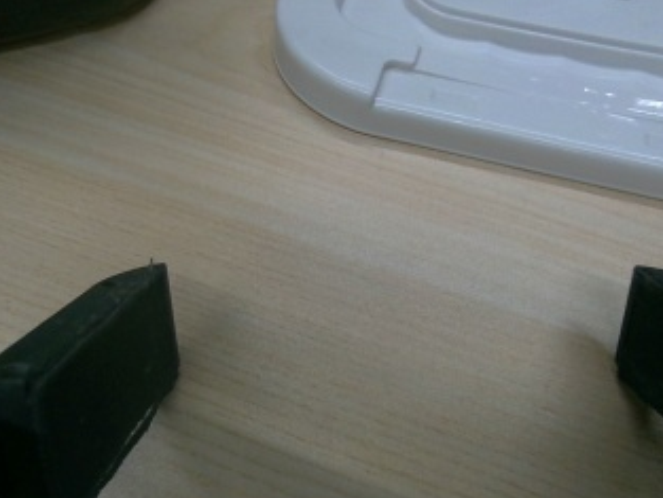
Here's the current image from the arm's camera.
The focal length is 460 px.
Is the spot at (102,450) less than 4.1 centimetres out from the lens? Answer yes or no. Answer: no
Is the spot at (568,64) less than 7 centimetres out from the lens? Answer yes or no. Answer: no
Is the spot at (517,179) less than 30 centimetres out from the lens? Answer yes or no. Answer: yes
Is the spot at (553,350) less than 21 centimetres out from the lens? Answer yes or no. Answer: yes
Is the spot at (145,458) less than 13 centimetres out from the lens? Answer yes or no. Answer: yes
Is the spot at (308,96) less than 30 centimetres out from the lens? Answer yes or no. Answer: yes
